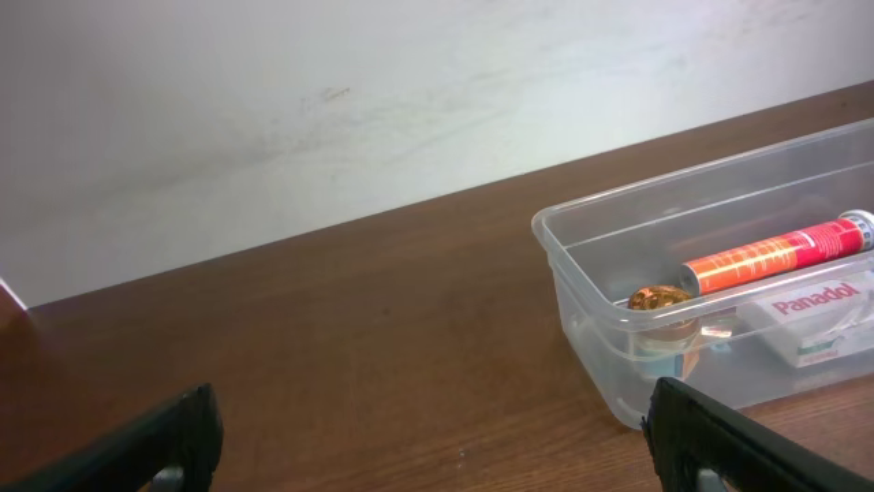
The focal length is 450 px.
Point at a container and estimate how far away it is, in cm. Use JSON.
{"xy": [620, 237], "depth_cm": 33.0}
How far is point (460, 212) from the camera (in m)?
0.570
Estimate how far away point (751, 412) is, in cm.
25.9
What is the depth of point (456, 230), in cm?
52.9
